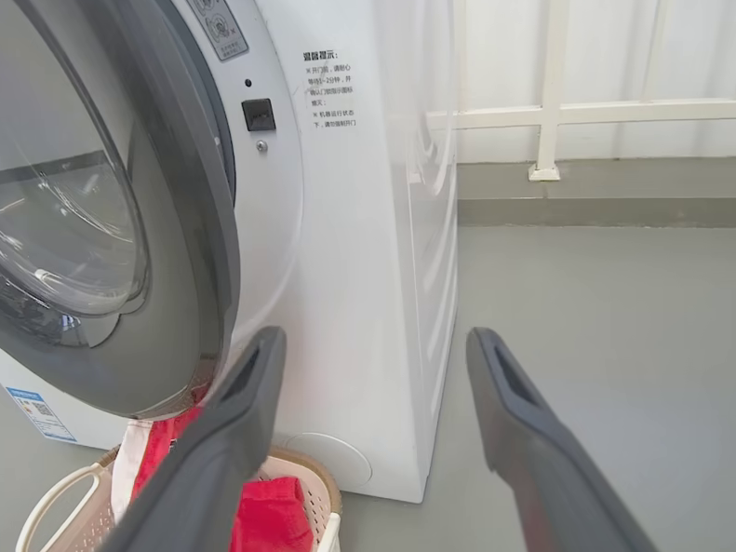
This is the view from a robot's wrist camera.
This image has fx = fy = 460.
Query: Roughly how far is the white railing near (x=697, y=109) from the white washing machine near (x=362, y=259) in the actual scene? Reply in plain English.
Result: As the crow flies, the white railing near (x=697, y=109) to the white washing machine near (x=362, y=259) is 0.921 m.
Query: Which is further off, point (x=700, y=5) or point (x=176, y=170)? Reply in plain English.
Result: Between point (x=700, y=5) and point (x=176, y=170), the more distant from the lens is point (x=700, y=5).
Query: What distance separates the white washing machine near (x=362, y=259) from the camera? Reply in plain English.
Result: Measured from the camera, the white washing machine near (x=362, y=259) is 0.332 m away.
Query: Tell me how far into the scene point (x=477, y=263) sits, measured from the camera. Reply in plain English.
Result: The depth of point (x=477, y=263) is 0.888 m.
Query: Could you tell me how far apart point (x=477, y=219) and point (x=176, y=170) really are? Reply in plain English.
Result: Between point (x=477, y=219) and point (x=176, y=170), the distance is 0.853 m.
Query: What distance is the white railing near (x=697, y=109) from the camera at? Reply in plain English.
Result: In camera coordinates, the white railing near (x=697, y=109) has a depth of 0.890 m.
Query: Quick check: how far is point (x=713, y=173) from the door near (x=176, y=239)? Reply in plain English.
Result: The distance separating point (x=713, y=173) and the door near (x=176, y=239) is roughly 1.102 m.
Query: How far away from the viewer does point (x=167, y=96) sit? Reply in plain English.
Result: Point (x=167, y=96) lies at roughly 0.193 m from the camera.
